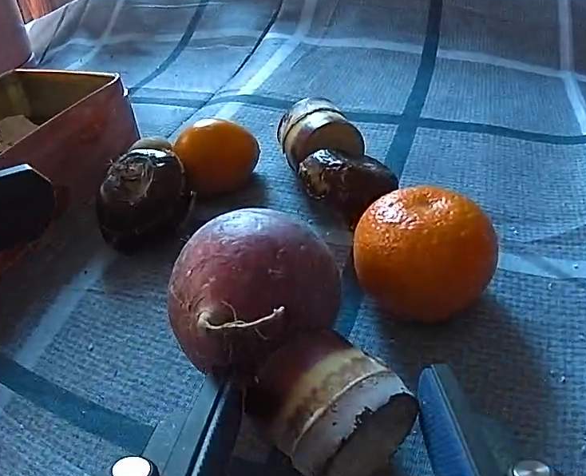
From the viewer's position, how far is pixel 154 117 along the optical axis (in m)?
0.306

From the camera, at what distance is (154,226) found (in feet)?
0.641

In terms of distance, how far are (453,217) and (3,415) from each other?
0.166 metres

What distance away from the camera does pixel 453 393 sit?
10.1cm

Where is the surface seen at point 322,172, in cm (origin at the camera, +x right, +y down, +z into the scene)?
(1.1, -2.5, 19.0)

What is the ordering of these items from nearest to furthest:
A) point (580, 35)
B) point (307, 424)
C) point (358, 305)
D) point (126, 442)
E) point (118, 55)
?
point (307, 424) < point (126, 442) < point (358, 305) < point (580, 35) < point (118, 55)

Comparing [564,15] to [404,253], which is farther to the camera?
[564,15]

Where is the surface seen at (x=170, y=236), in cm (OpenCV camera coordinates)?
(-5.3, -0.1, 20.6)

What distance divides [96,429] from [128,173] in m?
0.107

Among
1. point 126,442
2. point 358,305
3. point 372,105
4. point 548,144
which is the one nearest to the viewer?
point 126,442

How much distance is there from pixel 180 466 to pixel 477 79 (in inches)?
11.95

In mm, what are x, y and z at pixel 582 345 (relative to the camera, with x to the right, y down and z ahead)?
(96, 36, 139)

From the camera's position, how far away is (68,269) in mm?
198

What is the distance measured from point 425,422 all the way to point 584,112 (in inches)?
9.64

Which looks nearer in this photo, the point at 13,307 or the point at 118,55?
the point at 13,307

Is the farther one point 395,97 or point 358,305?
point 395,97

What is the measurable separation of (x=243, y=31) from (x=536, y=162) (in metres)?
0.266

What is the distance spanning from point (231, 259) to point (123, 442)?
2.70 inches

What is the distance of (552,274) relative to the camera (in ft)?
0.542

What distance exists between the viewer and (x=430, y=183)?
0.219 metres

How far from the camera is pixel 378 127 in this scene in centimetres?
26.4

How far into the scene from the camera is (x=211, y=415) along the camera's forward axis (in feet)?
0.317

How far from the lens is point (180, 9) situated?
42.2 cm
